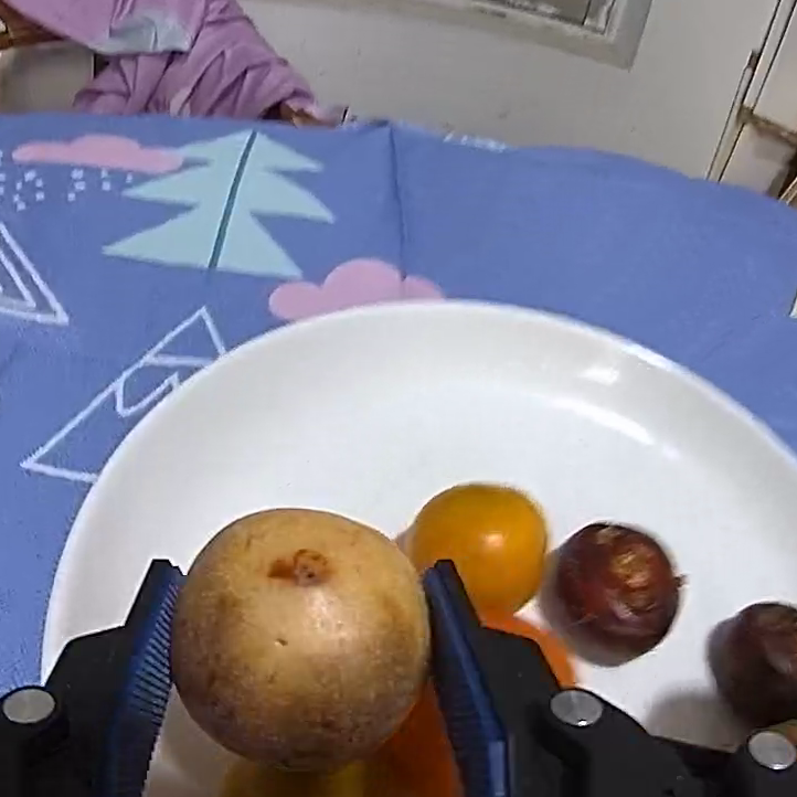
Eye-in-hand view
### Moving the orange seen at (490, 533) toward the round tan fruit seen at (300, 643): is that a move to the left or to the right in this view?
Left

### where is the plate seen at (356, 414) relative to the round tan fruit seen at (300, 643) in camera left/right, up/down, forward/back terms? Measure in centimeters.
Right 1.8 centimeters, up 3.2 centimeters, forward 12.5 centimeters

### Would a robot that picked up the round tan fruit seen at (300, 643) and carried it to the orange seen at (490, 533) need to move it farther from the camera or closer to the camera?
Farther

